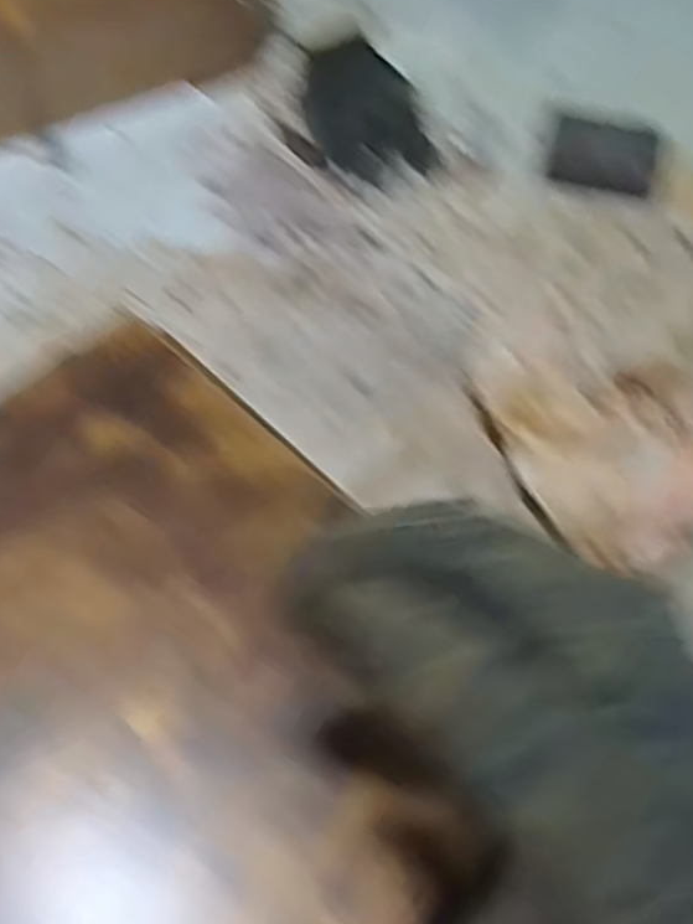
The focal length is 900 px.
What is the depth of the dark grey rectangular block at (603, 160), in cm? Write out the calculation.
Edge pixels: (548, 147), (657, 167)
Actual size ≈ 9.0 cm
Size in pixels = √((657 − 548)² + (167 − 147)²) = 111 px
Depth = focal length × actual size / size in pixels = 900 × 9.0 / 111 = 73.0 cm
